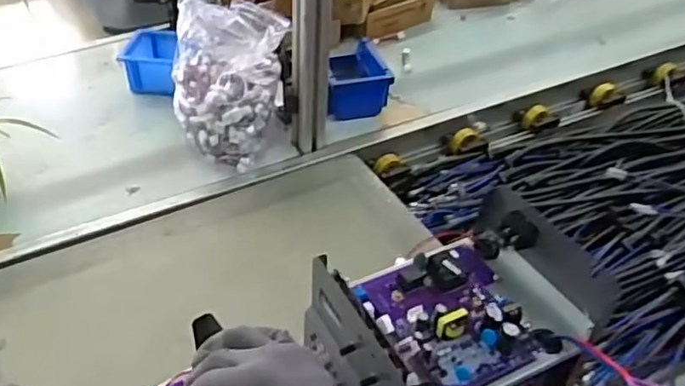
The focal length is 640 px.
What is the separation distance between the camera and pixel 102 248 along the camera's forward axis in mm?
798

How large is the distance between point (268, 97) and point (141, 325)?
1.180ft

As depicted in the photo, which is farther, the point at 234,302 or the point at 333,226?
the point at 333,226

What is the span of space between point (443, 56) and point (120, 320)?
757 mm

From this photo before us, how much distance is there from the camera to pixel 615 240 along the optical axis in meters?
0.917

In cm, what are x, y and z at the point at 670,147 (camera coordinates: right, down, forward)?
(50.9, -7.0, 108.8)

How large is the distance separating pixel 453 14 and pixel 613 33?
0.965 feet

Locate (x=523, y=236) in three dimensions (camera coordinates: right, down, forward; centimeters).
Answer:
(16.1, 4.0, 60.6)

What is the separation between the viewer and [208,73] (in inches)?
35.39

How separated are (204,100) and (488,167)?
1.456 feet

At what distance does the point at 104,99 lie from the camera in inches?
42.18

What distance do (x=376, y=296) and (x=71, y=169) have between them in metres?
0.559

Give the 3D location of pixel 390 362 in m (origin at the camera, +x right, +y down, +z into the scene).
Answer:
(0.035, 0.128, 0.489)

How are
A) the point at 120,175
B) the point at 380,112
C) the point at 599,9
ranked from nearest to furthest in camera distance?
the point at 120,175, the point at 380,112, the point at 599,9

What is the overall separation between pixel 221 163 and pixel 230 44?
0.559ft

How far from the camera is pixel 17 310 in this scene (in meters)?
0.711

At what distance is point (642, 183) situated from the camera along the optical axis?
1.024m

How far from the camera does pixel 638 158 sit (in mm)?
1065

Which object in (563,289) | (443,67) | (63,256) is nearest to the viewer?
(563,289)

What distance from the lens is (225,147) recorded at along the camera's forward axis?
2.970ft

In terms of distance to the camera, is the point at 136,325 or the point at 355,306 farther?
the point at 136,325

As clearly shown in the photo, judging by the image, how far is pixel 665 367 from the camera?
79.0cm

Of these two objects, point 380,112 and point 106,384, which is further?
point 380,112
